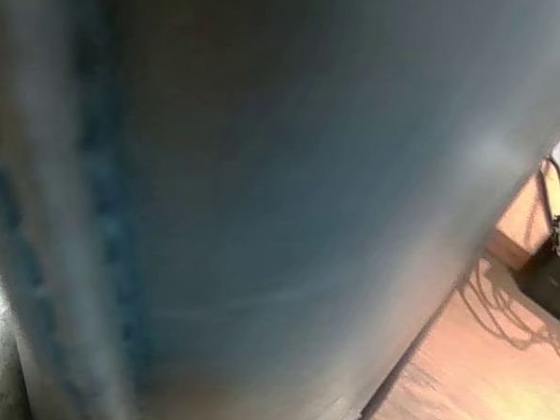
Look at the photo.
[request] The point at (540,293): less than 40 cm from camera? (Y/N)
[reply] N
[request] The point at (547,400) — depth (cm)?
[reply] Depth: 94.2 cm.
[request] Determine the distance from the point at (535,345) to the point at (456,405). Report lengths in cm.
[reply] ~20.1 cm
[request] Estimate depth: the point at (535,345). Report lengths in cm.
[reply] I'd estimate 100.7 cm.
